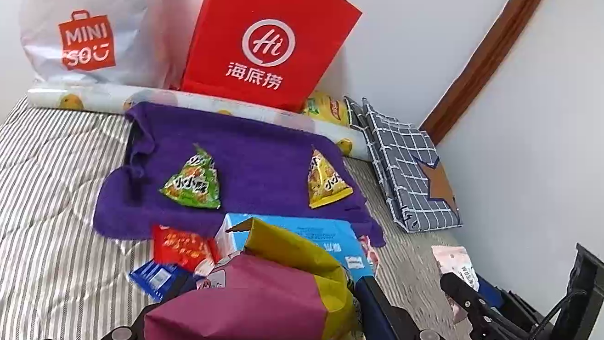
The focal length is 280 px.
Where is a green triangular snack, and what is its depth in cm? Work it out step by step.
Location: (194, 187)
Edges: (184, 205), (214, 166)
Size in pixels = √((214 − 184)² + (205 − 166)²) = 49 px
True size ≈ 5.6 cm
Depth = focal length × true size / size in pixels = 280 × 5.6 / 49 = 32.0 cm
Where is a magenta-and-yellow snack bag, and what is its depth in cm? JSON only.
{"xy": [271, 319], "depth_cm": 7.6}
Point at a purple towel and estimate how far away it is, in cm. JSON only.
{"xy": [261, 160], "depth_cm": 43.4}
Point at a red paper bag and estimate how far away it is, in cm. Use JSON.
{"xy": [268, 33], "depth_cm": 38.3}
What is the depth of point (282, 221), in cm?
28.7
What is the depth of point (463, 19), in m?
0.478
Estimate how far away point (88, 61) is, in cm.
30.7
